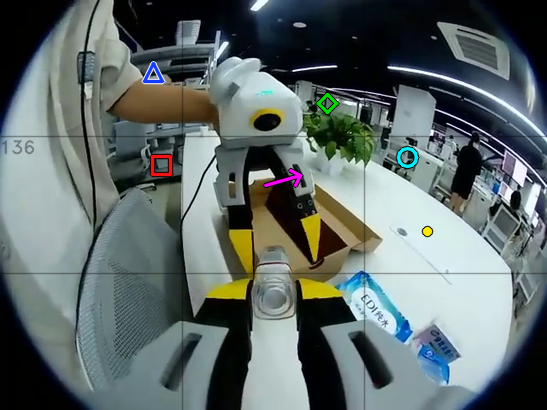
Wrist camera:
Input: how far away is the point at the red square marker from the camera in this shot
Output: 2.21 m
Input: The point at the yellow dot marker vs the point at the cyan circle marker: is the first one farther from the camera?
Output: no
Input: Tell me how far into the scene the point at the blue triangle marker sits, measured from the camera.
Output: 2.10 m
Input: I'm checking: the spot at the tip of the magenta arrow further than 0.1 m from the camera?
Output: yes
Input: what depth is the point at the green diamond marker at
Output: 5.58 m
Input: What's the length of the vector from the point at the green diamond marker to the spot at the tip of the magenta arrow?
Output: 6.71 m
